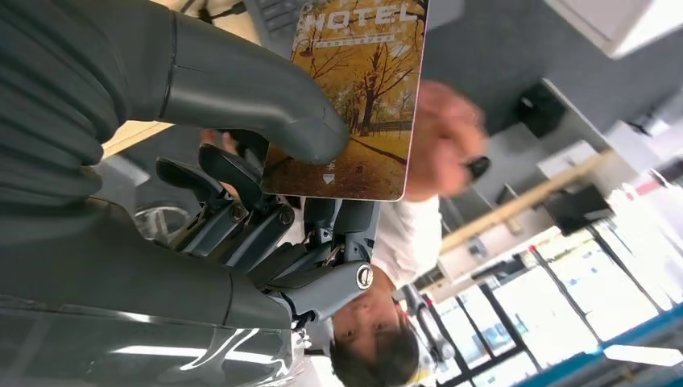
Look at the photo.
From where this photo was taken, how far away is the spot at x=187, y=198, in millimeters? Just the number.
1982
